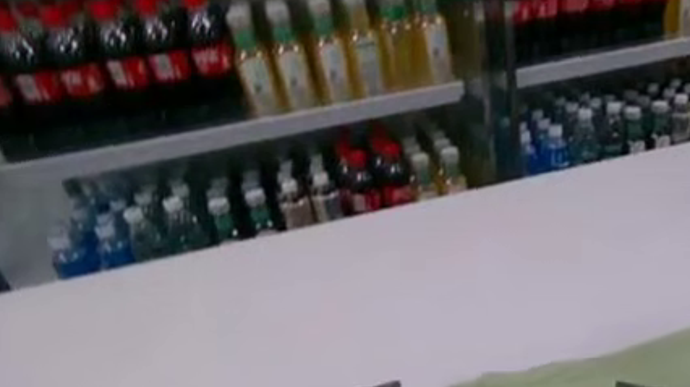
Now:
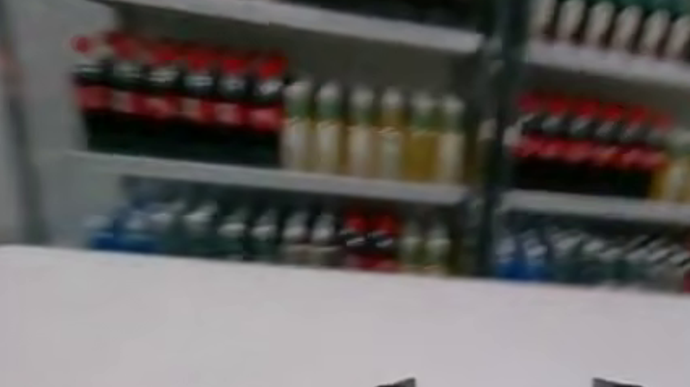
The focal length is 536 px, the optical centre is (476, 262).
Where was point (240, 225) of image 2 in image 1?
[222, 199]
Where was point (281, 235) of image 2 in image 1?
[273, 196]
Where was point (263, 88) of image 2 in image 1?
[195, 24]
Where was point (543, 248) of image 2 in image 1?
[559, 127]
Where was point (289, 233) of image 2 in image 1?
[282, 191]
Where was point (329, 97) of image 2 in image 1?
[279, 14]
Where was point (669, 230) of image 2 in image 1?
[682, 69]
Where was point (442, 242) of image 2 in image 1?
[452, 150]
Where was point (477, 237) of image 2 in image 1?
[491, 133]
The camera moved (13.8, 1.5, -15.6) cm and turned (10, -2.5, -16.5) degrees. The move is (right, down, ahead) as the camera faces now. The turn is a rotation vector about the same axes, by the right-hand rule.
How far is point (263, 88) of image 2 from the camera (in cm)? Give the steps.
Match in image 1: (195, 24)
Lens distortion: small
Without the rotation = (195, 24) rotated by (-10, 2.5, 16.5) degrees = (301, 72)
Shift in x = 301 - 263 = 38 px
Pixels from centre = 301 - 476 = -175 px
Depth = (focal length · move right - pixels from centre · move ahead) / shift = (536 · 13.8 - (-175) · (-15.6)) / 38 = (7396.8 - 2730) / 38 = 4666.8 / 38 = 122.8 cm
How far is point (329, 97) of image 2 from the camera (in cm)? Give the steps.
Match in image 1: (279, 14)
Lens distortion: small
Without the rotation = (279, 14) rotated by (-10, 2.5, 16.5) degrees = (376, 83)
Shift in x = 376 - 329 = 47 px
Pixels from centre = 376 - 476 = -100 px
Depth = (focal length · move right - pixels from centre · move ahead) / shift = (536 · 13.8 - (-100) · (-15.6)) / 47 = (7396.8 - 1560) / 47 = 5836.8 / 47 = 124.2 cm
